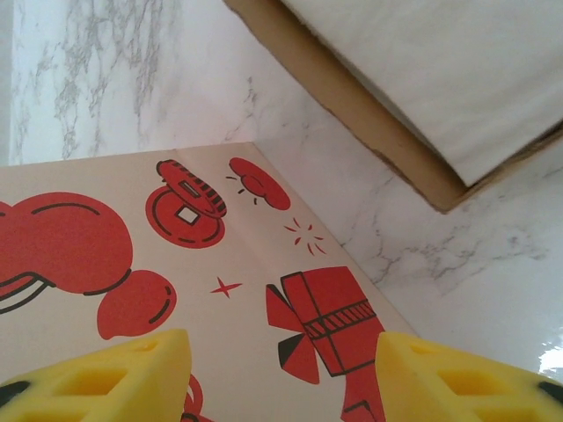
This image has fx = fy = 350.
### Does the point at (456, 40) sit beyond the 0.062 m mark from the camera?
Yep.

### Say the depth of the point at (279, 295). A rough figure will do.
0.14 m.

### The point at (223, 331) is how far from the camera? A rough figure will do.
0.12 m.

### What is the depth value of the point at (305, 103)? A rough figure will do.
0.18 m.

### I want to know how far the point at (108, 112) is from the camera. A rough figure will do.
0.32 m.

